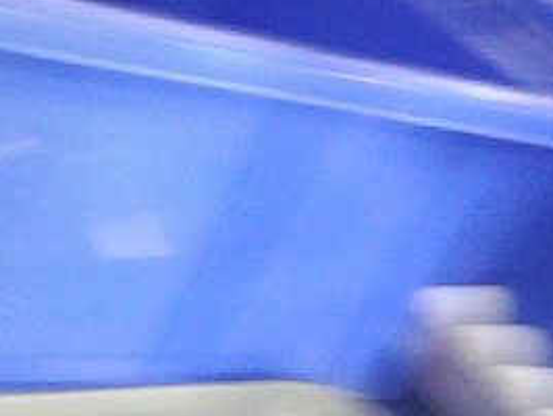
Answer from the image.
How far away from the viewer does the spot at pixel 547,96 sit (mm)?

Maybe 467mm.

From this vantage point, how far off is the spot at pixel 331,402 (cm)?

Depth: 49.7cm.

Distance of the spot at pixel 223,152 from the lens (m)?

About 0.395m.

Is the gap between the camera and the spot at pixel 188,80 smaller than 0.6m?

yes

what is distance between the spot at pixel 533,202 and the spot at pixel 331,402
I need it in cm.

Roughly 13.5cm in a straight line.

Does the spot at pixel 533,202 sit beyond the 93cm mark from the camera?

no

